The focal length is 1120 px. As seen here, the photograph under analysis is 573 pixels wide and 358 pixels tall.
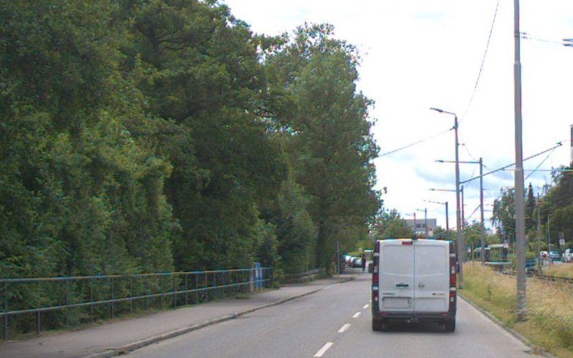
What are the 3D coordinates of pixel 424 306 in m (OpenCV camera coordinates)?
(2.85, 2.51, 22.97)

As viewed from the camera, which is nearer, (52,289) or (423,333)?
(423,333)

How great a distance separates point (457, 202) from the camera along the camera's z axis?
5772cm

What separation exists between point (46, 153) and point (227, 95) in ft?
68.6

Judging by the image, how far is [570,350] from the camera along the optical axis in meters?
18.1

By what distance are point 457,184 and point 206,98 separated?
55.5 ft

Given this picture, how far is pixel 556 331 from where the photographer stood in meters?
18.8

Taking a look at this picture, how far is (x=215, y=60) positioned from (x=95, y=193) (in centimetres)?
1797

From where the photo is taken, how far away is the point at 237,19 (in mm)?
48109

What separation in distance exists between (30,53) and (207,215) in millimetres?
31895

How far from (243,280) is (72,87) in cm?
3680

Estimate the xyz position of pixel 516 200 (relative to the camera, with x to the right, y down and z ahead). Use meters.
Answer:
(5.28, 0.44, 25.32)

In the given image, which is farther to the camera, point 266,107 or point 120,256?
point 266,107

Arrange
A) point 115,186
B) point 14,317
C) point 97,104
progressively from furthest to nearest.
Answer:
1. point 115,186
2. point 14,317
3. point 97,104

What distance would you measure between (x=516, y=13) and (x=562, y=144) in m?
33.0

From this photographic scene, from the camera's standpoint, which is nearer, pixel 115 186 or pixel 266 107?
pixel 115 186

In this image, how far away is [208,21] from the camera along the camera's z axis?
46724 mm

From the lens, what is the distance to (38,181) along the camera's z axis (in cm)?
2589

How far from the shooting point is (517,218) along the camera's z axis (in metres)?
25.4

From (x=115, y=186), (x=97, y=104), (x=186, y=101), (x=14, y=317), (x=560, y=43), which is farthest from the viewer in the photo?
(x=186, y=101)

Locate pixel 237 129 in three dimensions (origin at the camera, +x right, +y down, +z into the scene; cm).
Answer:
(-219, -212, 5202)

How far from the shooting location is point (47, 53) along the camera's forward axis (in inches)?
749

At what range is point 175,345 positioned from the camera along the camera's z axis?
2223 centimetres
